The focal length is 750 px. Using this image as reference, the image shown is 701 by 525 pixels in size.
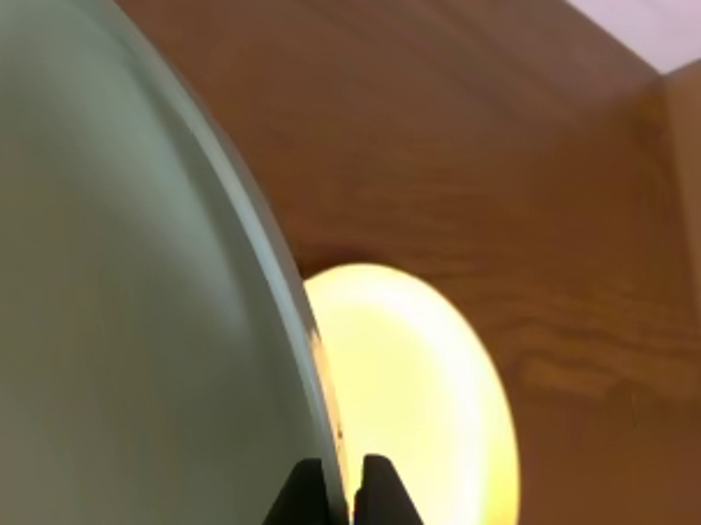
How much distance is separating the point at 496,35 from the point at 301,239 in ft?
0.927

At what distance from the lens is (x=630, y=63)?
0.733m

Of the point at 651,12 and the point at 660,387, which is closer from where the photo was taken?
the point at 660,387

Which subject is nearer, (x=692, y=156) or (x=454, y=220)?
(x=454, y=220)

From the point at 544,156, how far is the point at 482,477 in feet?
0.866

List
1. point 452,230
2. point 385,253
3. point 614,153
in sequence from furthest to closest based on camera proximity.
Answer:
point 614,153, point 452,230, point 385,253

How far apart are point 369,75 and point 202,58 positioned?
0.121m

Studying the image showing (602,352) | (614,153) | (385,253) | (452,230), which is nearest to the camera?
(385,253)

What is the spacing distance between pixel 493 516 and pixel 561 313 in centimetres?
17.2

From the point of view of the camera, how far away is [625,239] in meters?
0.624

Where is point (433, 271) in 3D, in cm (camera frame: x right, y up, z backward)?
(4.9, -0.5, -44.9)

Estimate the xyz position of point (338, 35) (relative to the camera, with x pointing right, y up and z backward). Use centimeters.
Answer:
(-0.7, 13.7, -45.0)

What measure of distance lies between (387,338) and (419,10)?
0.243m

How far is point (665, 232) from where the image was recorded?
2.218ft

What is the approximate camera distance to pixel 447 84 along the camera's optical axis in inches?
20.17

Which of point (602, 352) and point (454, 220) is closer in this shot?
point (454, 220)

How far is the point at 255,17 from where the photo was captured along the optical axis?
1.336ft

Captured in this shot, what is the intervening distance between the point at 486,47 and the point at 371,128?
0.546 feet

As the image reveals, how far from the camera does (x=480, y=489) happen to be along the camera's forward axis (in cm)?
41.3

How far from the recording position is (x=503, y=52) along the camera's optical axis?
575 millimetres

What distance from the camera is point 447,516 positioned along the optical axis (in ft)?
1.300

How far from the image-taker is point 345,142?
0.428 meters

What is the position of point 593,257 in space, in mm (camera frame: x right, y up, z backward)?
(185, 4, -578)
